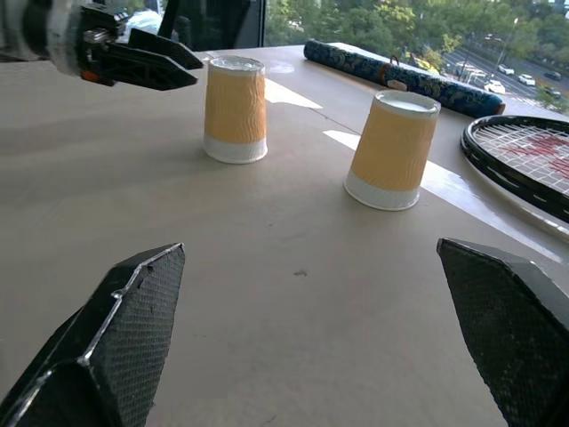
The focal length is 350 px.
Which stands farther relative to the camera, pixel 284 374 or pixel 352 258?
pixel 352 258

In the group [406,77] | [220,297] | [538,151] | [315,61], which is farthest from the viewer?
[315,61]

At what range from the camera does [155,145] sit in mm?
362

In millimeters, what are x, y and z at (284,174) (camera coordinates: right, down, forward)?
(5, -37, 339)

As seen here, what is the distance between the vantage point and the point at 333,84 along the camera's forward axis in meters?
0.615

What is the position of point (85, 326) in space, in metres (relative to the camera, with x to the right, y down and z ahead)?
(-0.034, 0.020, 0.062)

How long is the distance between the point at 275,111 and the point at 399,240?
0.276 m

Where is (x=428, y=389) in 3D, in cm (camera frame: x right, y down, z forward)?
(7.3, 8.6, 17.0)

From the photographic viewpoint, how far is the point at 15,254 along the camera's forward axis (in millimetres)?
219

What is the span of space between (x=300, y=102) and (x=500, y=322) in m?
0.480

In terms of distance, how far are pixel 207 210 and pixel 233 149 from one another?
3.31 inches

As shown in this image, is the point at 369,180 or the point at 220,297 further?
the point at 369,180

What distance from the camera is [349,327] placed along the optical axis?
198 mm

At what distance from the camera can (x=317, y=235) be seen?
0.267 m

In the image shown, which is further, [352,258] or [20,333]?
[352,258]

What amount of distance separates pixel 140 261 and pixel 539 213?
352 millimetres

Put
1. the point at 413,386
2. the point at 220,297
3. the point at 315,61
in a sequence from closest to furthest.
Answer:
the point at 413,386, the point at 220,297, the point at 315,61

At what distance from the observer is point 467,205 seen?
318 mm

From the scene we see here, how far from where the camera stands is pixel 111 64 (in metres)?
0.295

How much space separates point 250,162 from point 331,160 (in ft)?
0.281

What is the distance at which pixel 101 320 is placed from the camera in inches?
2.46

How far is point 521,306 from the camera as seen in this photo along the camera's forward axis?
6.7 centimetres

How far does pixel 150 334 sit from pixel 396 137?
24.7cm
